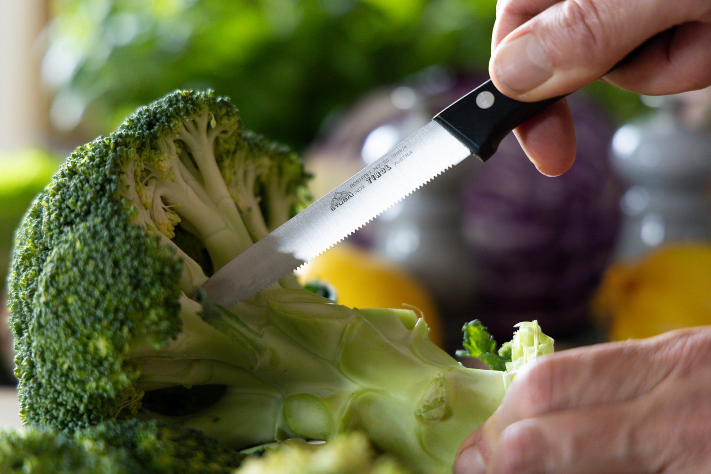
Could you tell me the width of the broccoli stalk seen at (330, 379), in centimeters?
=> 4.6
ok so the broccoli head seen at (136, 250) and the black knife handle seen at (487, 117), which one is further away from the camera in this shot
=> black knife handle
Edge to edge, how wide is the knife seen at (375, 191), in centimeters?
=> 1.7
